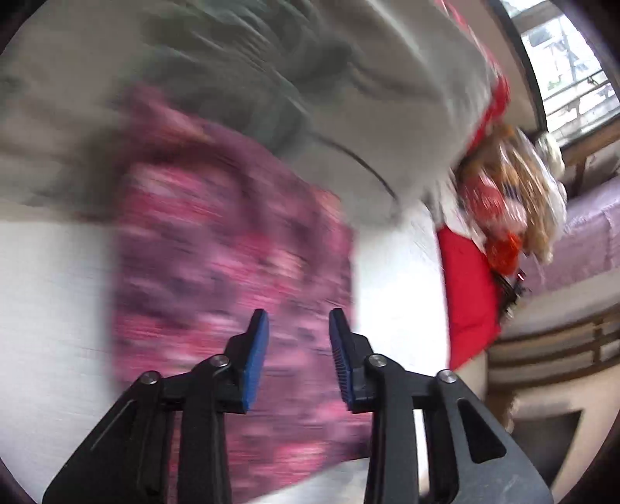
Need depth of the spot at pixel column 443, row 251 from the camera. Give it in inches. Round it. Answer in a sentence.

Its depth is about 21 in.

Camera distance of the spot at pixel column 472, row 242 in inches? Round it. Tell me briefly.

Looks like 25 in.

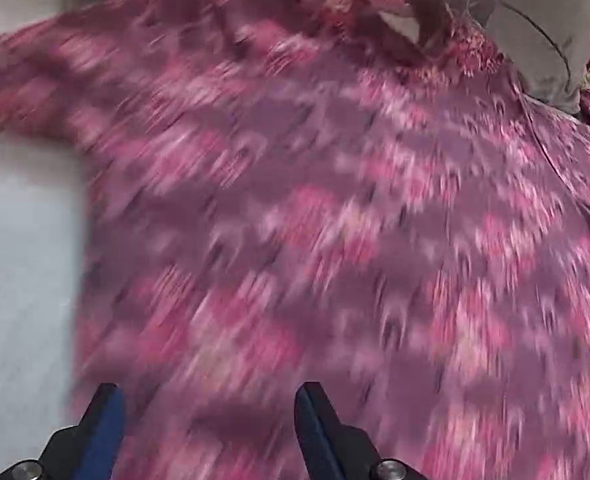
Need depth of the spot at pixel column 510, row 457 from the camera. Give it in inches. Round it. Answer in a sentence.

Its depth is about 8 in.

Camera distance of the spot at pixel column 151, row 275 in inches? Round it. Tell me briefly.

Looks like 7 in.

